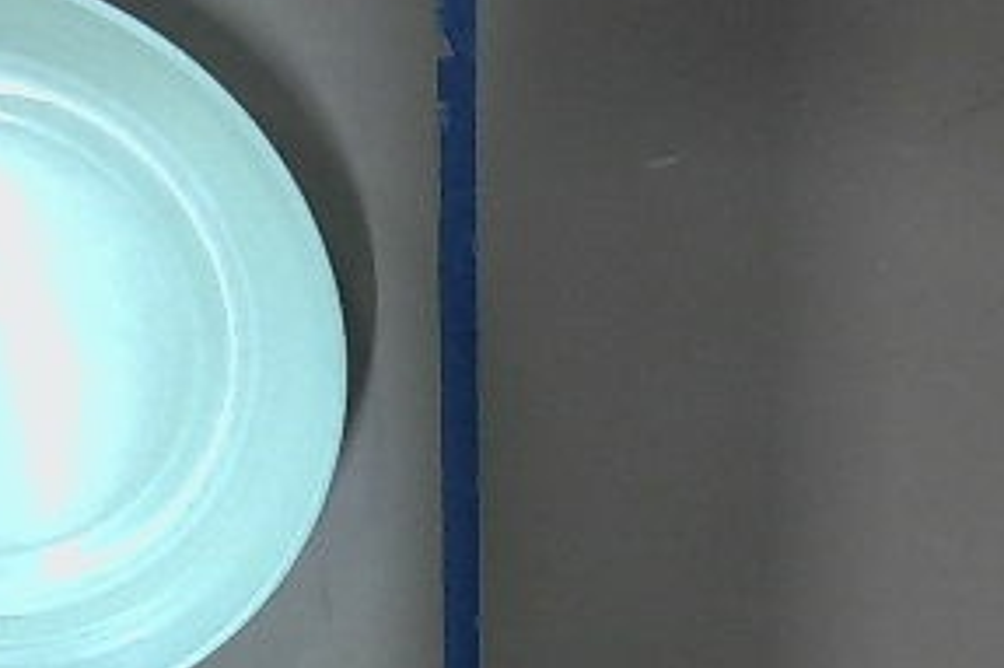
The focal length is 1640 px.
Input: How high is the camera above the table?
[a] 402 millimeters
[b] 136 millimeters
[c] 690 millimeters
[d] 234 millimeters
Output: [a]
